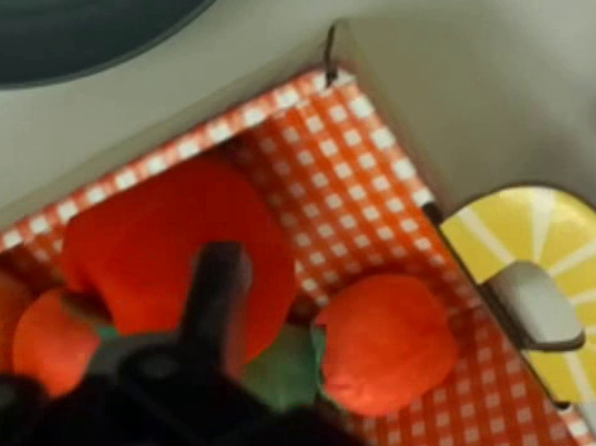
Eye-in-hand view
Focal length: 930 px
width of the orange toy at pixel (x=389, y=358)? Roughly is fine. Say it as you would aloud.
Two inches.
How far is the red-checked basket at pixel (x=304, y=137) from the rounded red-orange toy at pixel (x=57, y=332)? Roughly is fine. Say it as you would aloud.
Five inches.
